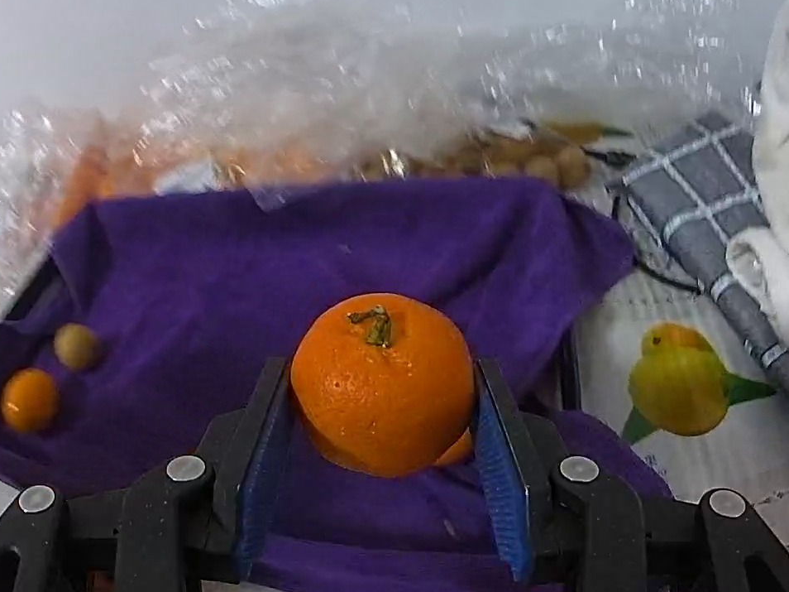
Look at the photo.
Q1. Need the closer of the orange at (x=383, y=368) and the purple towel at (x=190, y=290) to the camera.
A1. The orange sits closer.

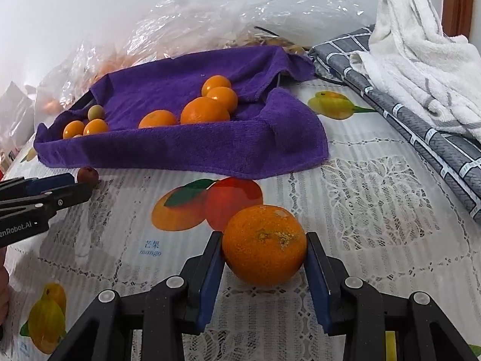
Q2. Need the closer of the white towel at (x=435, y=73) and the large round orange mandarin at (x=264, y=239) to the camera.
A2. The large round orange mandarin sits closer.

